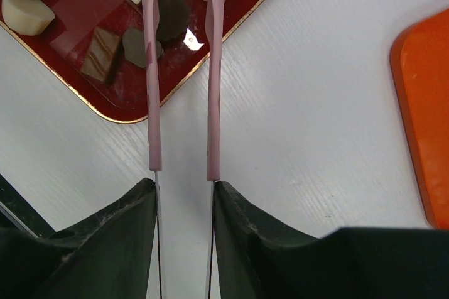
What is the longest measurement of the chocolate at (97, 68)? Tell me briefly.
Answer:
Estimated 3.1 centimetres.
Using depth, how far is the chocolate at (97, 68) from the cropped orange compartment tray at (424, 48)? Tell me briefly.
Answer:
Roughly 23.8 centimetres in a straight line.
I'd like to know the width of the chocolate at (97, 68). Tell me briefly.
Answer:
My estimate is 1.9 centimetres.
